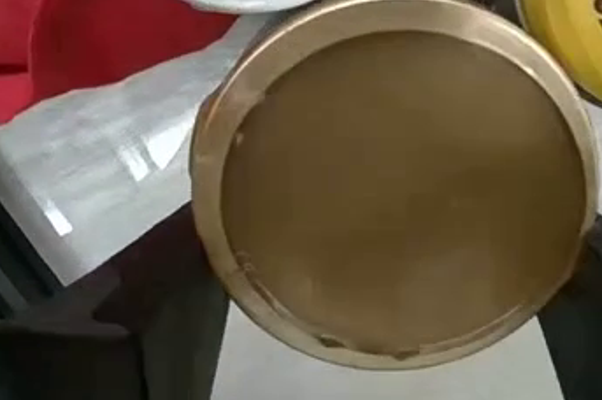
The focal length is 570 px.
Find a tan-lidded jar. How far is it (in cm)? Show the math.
Position in the image: (392, 178)
Endpoints: (254, 320), (533, 41)
Apparent size = sqrt((533 - 254)^2 + (320 - 41)^2) = 395 px
Actual size ≈ 5.7 cm
Distance = focal length * actual size / apparent size = 570 * 5.7 / 395 = 8.2 cm
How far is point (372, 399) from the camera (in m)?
0.230
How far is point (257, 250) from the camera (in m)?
0.084
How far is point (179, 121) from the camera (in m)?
0.197
